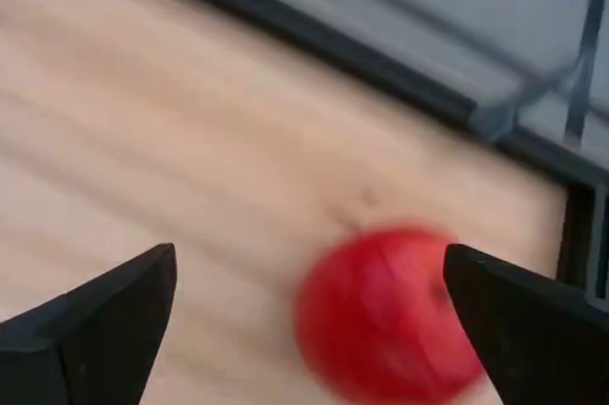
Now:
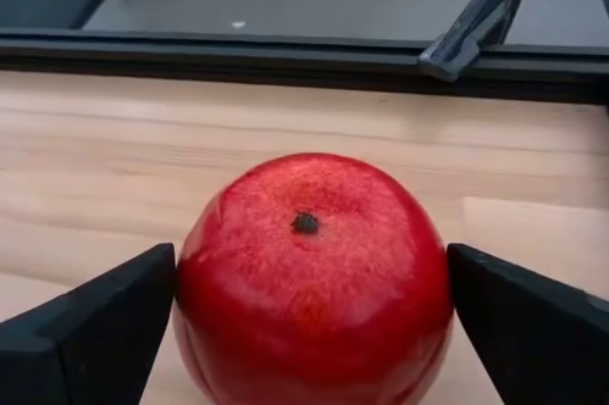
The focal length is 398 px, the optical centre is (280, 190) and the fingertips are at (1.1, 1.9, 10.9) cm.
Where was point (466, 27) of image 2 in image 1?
[512, 108]
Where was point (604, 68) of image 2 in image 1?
[583, 177]
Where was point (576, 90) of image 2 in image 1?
[556, 178]
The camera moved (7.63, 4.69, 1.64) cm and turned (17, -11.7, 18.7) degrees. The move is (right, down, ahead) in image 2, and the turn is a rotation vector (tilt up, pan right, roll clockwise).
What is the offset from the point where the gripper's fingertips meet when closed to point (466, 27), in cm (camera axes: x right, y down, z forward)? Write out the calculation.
In image 1: (512, 108)
Lens distortion: small
With the camera's turn undone = (512, 108) rotated by (-17, 11.7, -18.7) degrees = (596, 132)
Disparity in x = 596 − 466 = 130 px
Pixels from centre = 596 − 280 = 316 px
Depth = (focal length × move right − pixels from centre × move ahead) ÷ disparity = (398 × 7.63 − 316 × 1.64) ÷ 130 = (3036.74 − 518.24) ÷ 130 = 2518.5 ÷ 130 = 19.4 cm
Right of the camera ≈ 9.2 cm
Down from the camera ≈ -8.1 cm
Offset = (right, down, depth) − fingertips = (9.2, -8.1, 19.4) − (1.1, 1.9, 10.9) = (8.1, -10.0, 8.5) cm
Between the fingers? no
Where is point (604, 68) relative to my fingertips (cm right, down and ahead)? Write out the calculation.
In image 1: (583, 177)
Lens distortion: small
With the camera's turn undone = (583, 177) rotated by (-17, 11.7, -18.7) degrees = (729, 172)
Disparity in x = 729 − 604 = 125 px
Pixels from centre = 729 − 280 = 449 px
Depth = (focal length × move right − pixels from centre × move ahead) ÷ disparity = (398 × 7.63 − 449 × 1.64) ÷ 125 = (3036.74 − 736.36) ÷ 125 = 2300.38 ÷ 125 = 18.4 cm
Right of the camera ≈ 15.2 cm
Down from the camera ≈ -5.7 cm
Offset = (right, down, depth) − fingertips = (15.2, -5.7, 18.4) − (1.1, 1.9, 10.9) = (14.1, -7.6, 7.5) cm
Between the fingers? no
